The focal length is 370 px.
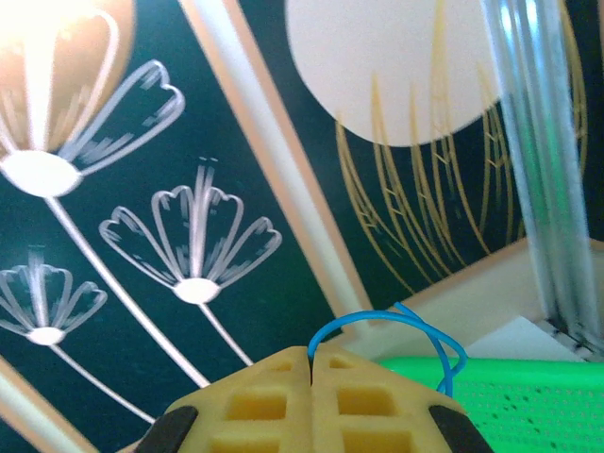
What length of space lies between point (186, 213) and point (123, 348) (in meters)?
0.16

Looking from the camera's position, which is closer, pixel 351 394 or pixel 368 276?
pixel 351 394

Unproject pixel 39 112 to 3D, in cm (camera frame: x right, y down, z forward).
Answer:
(-21.3, -9.6, 30.0)

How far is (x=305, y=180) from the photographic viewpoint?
0.37m

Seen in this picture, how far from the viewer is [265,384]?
0.236ft

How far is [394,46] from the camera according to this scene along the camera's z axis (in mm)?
343

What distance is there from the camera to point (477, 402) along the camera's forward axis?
0.35 meters

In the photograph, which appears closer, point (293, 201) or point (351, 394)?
point (351, 394)

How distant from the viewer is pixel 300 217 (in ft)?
1.24

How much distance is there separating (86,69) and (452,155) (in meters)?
0.35

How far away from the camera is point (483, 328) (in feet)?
1.57

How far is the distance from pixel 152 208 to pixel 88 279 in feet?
0.31

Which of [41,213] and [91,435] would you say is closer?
[41,213]

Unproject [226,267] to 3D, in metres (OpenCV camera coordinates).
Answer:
(-0.076, 0.038, 0.379)

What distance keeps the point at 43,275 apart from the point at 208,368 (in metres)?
0.19

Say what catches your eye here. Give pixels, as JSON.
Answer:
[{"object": "thin blue cable", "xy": [397, 316]}]

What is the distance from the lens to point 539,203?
41.7 cm

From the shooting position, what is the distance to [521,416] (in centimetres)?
33.8
